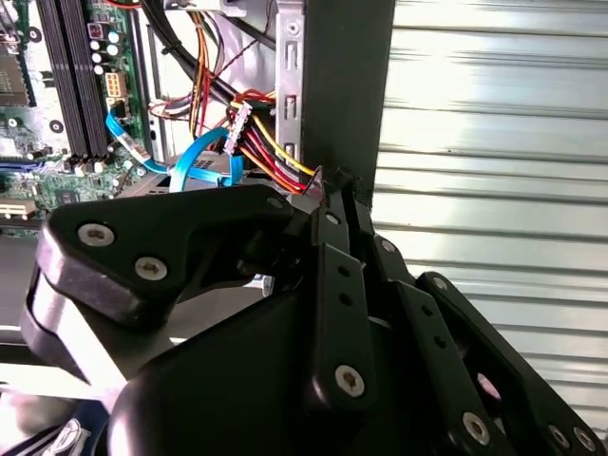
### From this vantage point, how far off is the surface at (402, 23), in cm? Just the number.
31.1

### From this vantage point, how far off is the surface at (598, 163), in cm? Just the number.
35.0

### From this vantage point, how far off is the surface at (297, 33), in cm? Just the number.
16.2

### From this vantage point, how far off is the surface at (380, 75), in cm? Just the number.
16.6

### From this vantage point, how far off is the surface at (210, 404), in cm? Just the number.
5.8

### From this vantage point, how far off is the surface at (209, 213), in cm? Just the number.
9.5

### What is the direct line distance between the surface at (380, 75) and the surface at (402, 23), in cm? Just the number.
18.5

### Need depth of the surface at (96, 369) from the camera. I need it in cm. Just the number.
6.6

